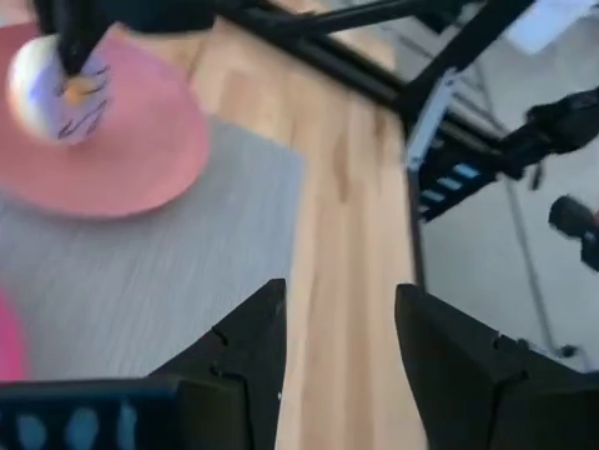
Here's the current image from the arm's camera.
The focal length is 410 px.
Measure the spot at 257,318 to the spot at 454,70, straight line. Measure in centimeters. 59.5 centimeters.
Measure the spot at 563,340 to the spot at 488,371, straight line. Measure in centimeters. 247.5 centimeters.
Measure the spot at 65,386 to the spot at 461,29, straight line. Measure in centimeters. 62.5 centimeters.
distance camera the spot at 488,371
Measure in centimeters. 6.3 centimeters.
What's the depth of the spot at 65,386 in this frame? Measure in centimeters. 3.5 centimeters.
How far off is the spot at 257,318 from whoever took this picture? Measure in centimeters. 8.1 centimeters.
